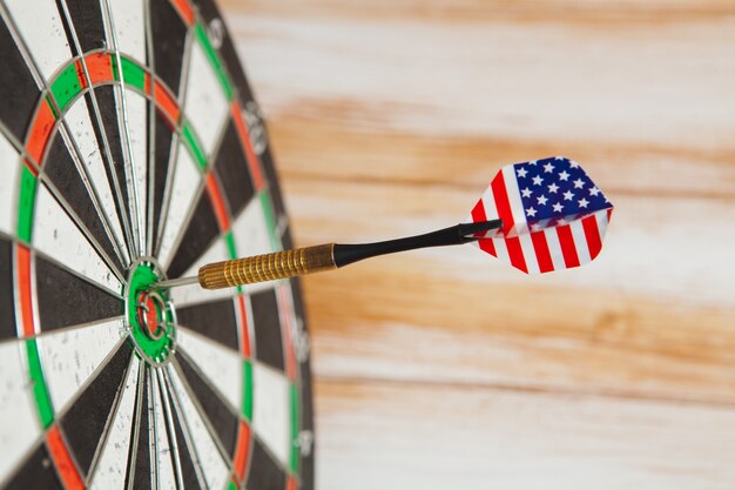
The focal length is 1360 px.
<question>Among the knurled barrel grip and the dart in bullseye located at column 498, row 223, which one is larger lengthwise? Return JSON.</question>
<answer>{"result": "dart in bullseye"}</answer>
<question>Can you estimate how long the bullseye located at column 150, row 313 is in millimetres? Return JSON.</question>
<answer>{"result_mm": 35}</answer>
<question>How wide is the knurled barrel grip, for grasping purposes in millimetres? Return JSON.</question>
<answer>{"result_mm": 8}</answer>
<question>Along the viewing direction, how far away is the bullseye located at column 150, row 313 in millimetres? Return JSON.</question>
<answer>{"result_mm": 438}</answer>
